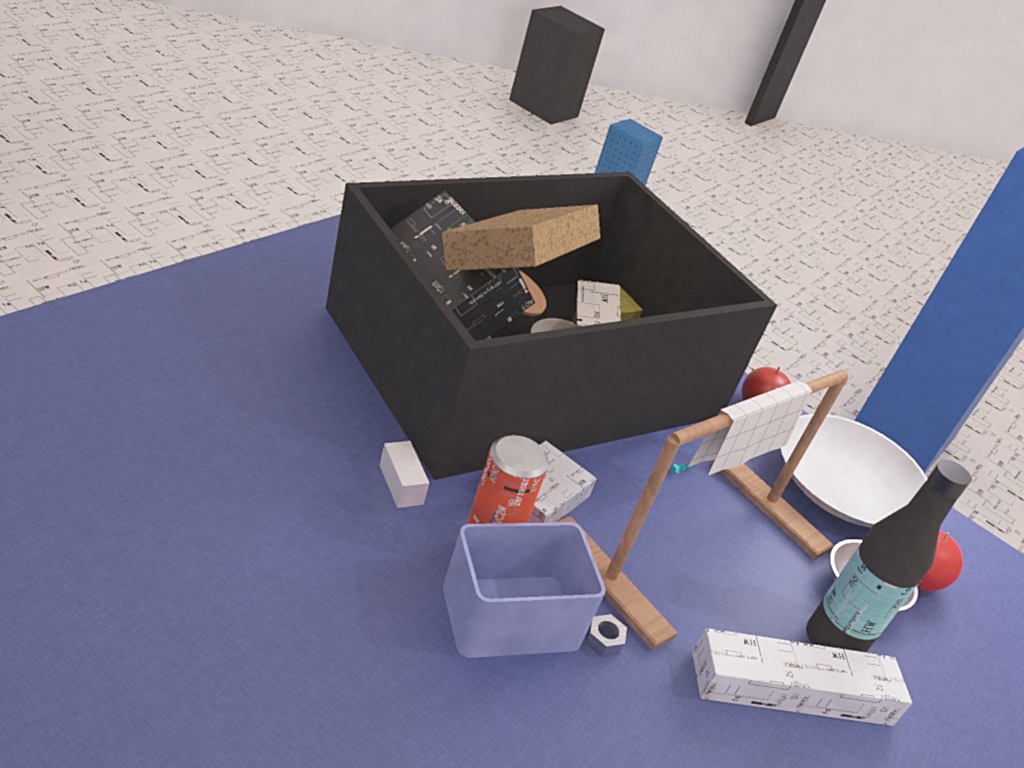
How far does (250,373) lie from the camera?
3.515 ft

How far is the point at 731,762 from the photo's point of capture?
839 mm

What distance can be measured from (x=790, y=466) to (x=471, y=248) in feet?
1.35

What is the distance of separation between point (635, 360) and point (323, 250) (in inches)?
18.46

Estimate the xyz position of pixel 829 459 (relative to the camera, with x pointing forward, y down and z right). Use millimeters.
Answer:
(1202, 91, 383)

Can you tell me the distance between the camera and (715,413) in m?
1.21

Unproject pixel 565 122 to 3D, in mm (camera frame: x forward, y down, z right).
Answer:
(3409, -894, 183)

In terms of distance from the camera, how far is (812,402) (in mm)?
2434

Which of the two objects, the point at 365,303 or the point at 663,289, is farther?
the point at 663,289

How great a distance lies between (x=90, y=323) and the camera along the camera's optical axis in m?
1.07

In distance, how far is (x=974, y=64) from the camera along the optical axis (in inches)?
154.76

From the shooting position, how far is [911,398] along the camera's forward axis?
7.217ft

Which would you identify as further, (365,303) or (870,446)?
(870,446)

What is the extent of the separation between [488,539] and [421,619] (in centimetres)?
9.1

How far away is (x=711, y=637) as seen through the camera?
89.1cm

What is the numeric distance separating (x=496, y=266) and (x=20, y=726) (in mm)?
560

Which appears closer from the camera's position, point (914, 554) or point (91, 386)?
point (914, 554)
